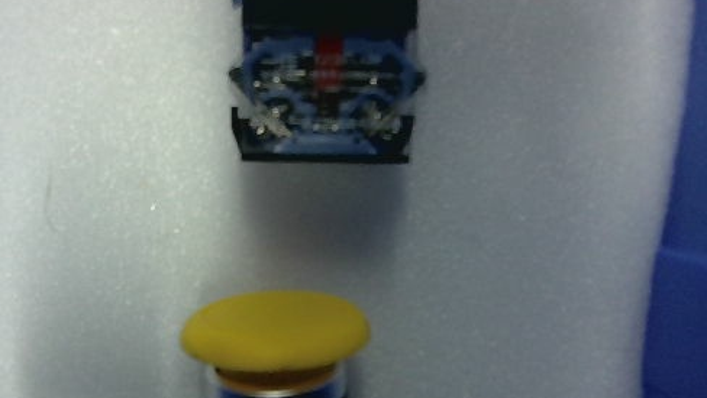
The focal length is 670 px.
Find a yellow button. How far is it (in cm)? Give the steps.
Pixel: (275, 329)
Opposite edges: (183, 331), (368, 331)
Size in pixels = 368 - 183 = 185 px
True size ≈ 4.2 cm
Depth = focal length · true size / size in pixels = 670 · 4.2 / 185 = 15.2 cm
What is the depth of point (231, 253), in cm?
15.8
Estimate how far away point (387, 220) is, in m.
0.158
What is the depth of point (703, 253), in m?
0.145
